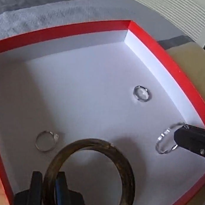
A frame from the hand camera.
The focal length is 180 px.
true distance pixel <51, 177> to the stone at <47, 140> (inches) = 1.7
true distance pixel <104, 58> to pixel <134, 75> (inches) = 1.7
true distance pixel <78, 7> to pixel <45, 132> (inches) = 10.2
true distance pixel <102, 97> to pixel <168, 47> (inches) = 7.4
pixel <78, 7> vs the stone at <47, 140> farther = pixel <78, 7>
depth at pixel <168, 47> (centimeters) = 30.1
